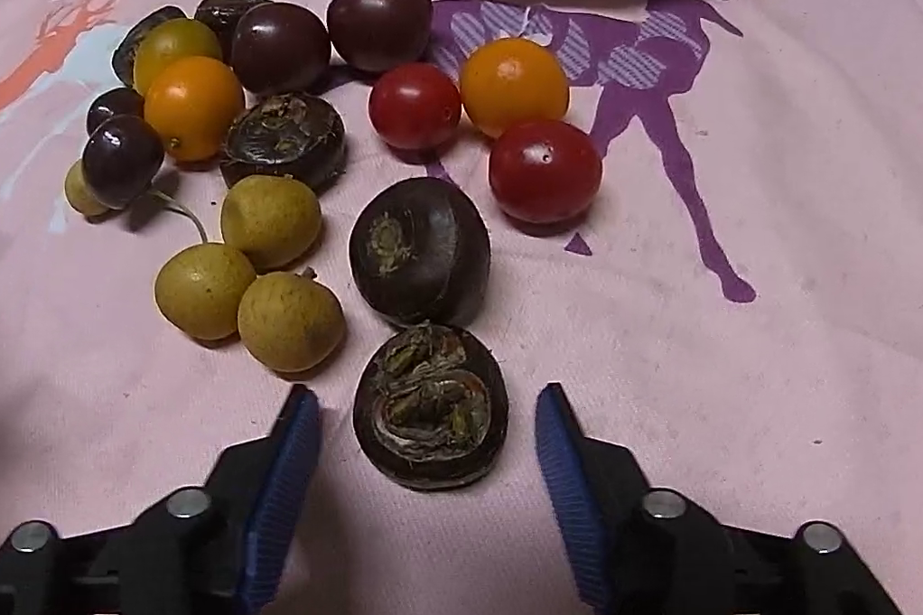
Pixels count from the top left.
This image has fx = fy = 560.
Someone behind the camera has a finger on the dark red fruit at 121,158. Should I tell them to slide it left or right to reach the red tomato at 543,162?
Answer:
right
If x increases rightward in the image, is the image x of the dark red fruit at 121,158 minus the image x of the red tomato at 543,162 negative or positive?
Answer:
negative
